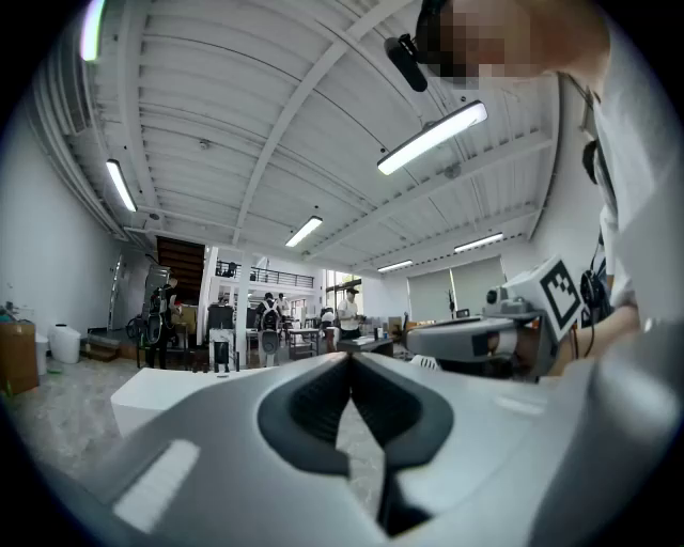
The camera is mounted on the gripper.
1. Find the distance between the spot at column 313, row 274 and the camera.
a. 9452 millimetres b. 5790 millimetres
b
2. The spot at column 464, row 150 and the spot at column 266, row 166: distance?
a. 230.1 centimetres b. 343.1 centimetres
a
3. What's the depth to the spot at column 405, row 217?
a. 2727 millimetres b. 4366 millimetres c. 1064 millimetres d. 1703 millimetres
a
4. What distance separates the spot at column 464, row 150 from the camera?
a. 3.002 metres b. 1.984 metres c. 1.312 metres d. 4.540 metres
c
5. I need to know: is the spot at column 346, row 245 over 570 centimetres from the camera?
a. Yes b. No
b
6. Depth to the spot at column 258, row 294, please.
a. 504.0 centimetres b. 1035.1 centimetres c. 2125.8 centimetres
a
